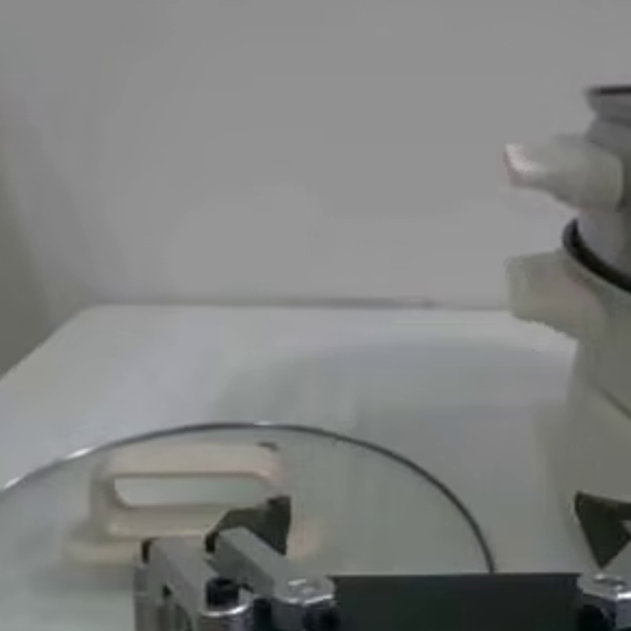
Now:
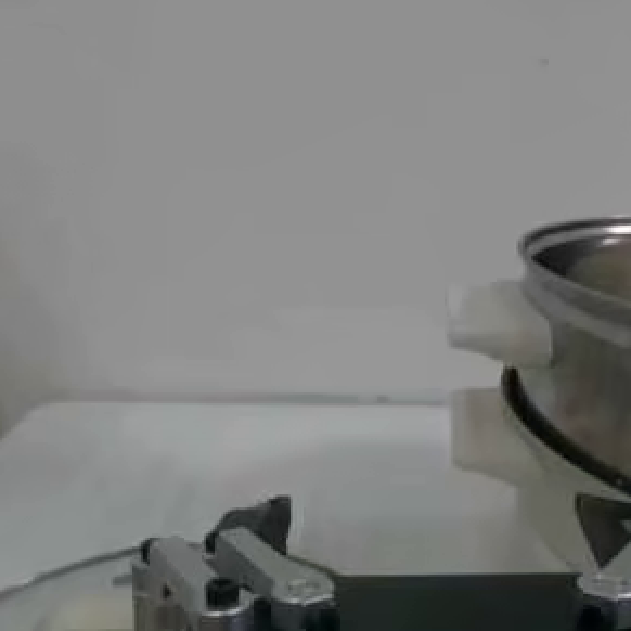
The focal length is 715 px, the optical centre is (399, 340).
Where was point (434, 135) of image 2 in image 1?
[484, 24]
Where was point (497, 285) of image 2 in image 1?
[561, 136]
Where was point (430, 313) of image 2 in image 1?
[477, 215]
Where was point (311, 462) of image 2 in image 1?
[357, 358]
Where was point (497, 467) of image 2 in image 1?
[559, 318]
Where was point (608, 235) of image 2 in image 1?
out of view
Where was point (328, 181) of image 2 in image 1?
[374, 74]
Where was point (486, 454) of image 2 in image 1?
[548, 305]
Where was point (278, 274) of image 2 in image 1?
[323, 173]
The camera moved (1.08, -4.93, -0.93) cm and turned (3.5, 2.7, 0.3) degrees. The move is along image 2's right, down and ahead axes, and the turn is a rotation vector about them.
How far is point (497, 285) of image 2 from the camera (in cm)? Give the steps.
Same point in image 1: (561, 136)
Lens distortion: small
Corrected for the turn = (561, 136) rotated by (-3.5, -2.7, -0.3) degrees = (523, 183)
Disparity in y = 183 - 285 = -102 px
Pixels from centre = 183 - 340 = -157 px
Depth = (focal length * move down - pixels from centre * move ahead) / disparity = (715 * (-4.93) - (-157) * (-0.93)) / (-102) = (-3524.95 - 146.01) / (-102) = -3670.96 / (-102) = 36.0 cm
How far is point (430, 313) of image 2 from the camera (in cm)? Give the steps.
Same point in image 1: (477, 215)
Lens distortion: small
Corrected for the turn = (477, 215) rotated by (-3.5, -2.7, -0.3) degrees = (442, 260)
Disparity in y = 260 - 313 = -53 px
Pixels from centre = 260 - 340 = -80 px
Depth = (focal length * move down - pixels from centre * move ahead) / disparity = (715 * (-4.93) - (-80) * (-0.93)) / (-53) = (-3524.95 - 74.4) / (-53) = -3599.35 / (-53) = 67.9 cm
